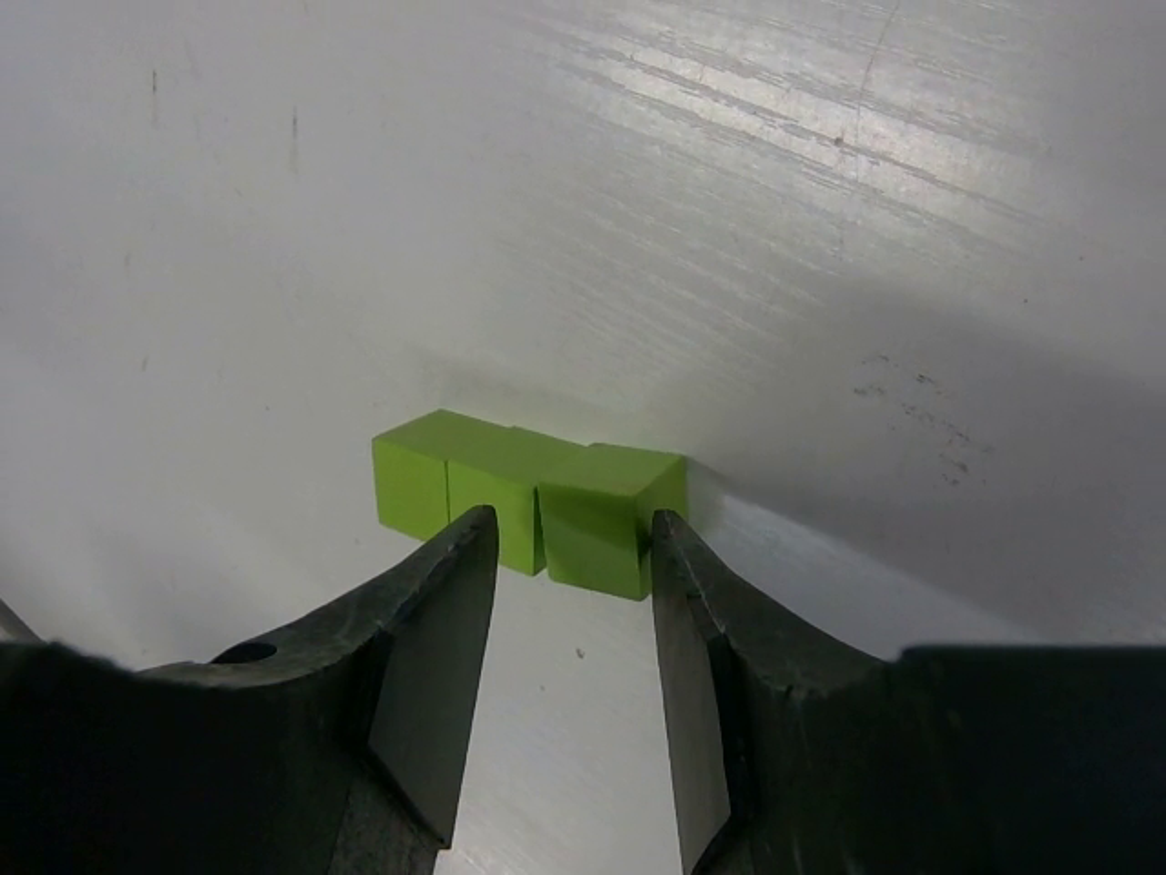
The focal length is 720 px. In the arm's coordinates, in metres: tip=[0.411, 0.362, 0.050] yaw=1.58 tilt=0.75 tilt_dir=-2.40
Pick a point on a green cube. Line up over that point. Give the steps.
Green cube: pixel (602, 496)
Where the gripper would land: (571, 523)
Offset right in the picture ~ 0.007 m
Offset up in the picture ~ 0.007 m
Picture right, in the arm's axes = (cos(yaw), sin(yaw)) = (cos(1.58), sin(1.58)) = (-0.009, 1.000)
Picture up, in the arm's axes = (-sin(yaw), cos(yaw)) = (-1.000, -0.009)
Move = offset right * picture right + offset up * picture up = 0.007 * (-0.009, 1.000) + 0.007 * (-1.000, -0.009) = (-0.007, 0.007) m
New position = tip + move = (0.411, 0.362) + (-0.007, 0.007) = (0.404, 0.369) m
Length of the move = sqrt((-0.007)**2 + 0.007**2) = 0.010 m
Already lined up (within 0.02 m)? 0.010 < 0.02, so yes
